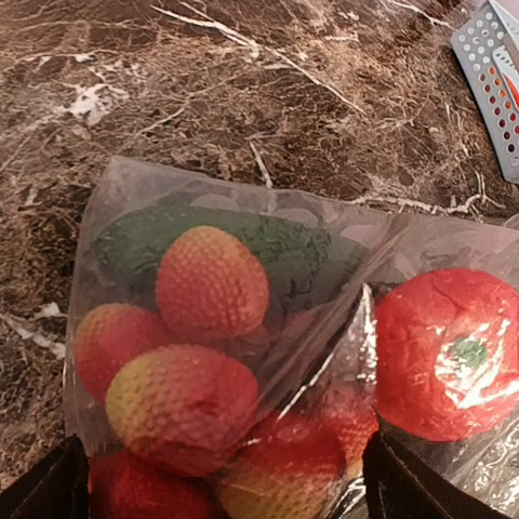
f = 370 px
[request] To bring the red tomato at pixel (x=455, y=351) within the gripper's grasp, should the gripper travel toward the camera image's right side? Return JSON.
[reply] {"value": "yes"}
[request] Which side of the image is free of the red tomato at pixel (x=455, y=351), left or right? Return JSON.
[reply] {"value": "left"}
